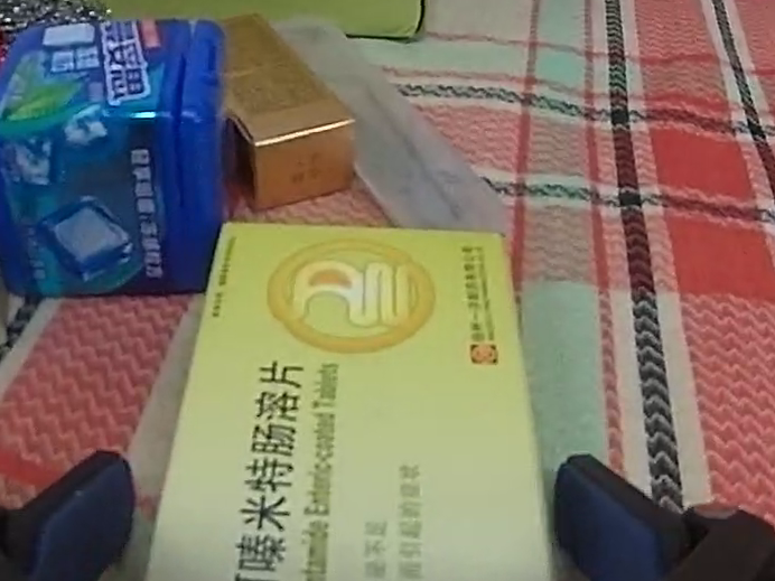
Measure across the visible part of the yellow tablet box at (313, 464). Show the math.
Physical size: about 6.0 cm
Edge pixels: (168, 462), (540, 468)
Apparent size = sqrt((540 - 168)^2 + (468 - 462)^2) = 372 px
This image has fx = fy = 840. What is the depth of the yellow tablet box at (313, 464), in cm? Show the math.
Depth = focal length * physical size / apparent size = 840 * 6.0 / 372 = 13.5 cm
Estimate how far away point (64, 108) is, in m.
0.17
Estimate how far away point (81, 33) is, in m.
0.20
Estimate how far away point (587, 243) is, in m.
0.22
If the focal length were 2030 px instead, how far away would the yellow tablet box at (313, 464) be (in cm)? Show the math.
Depth = focal length * physical size / apparent size = 2030 * 6.0 / 372 = 32.7 cm
